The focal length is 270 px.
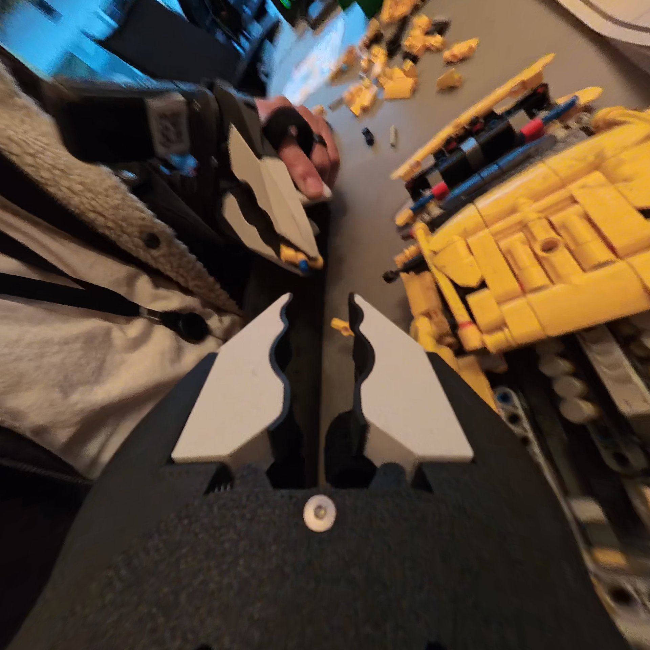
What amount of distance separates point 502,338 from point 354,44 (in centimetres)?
48.4

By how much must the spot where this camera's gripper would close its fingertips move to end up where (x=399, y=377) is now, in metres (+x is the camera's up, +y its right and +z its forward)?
(-0.031, 0.024, -0.068)

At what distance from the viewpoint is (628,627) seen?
0.236ft

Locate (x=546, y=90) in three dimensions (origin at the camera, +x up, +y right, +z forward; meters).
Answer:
(0.131, 0.123, 0.152)

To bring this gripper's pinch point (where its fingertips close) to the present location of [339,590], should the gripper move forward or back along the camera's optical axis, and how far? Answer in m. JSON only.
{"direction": "back", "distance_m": 0.111}

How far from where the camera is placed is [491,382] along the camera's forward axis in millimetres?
112

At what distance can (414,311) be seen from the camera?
5.76 inches

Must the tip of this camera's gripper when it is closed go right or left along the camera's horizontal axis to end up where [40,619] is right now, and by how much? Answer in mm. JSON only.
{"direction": "left", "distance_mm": 42}

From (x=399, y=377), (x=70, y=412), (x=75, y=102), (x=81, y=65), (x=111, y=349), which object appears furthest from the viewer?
(x=81, y=65)

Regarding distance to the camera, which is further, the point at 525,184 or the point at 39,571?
the point at 39,571

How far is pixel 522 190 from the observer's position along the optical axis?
0.101 m

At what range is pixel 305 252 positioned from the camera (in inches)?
6.29

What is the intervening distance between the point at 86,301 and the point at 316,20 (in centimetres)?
61.4

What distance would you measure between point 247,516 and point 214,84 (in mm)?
235

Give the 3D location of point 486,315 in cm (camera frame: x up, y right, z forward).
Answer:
(0.3, 5.7, 9.6)

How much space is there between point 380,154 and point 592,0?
0.153 m

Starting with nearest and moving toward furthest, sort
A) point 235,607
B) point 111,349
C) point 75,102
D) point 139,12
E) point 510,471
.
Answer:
point 235,607 < point 510,471 < point 75,102 < point 111,349 < point 139,12

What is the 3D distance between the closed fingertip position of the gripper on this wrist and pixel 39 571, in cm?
22.5

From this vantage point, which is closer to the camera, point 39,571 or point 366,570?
point 366,570

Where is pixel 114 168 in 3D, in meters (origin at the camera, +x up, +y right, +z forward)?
(0.131, -0.175, 0.227)

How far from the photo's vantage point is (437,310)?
13.7 centimetres

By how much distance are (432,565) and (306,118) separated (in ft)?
0.874

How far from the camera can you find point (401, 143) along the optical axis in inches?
9.92

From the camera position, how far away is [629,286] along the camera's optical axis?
0.075 meters

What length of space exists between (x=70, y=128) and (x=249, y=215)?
107 mm

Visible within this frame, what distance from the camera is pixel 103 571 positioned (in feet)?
0.140

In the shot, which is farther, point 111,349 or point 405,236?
point 111,349
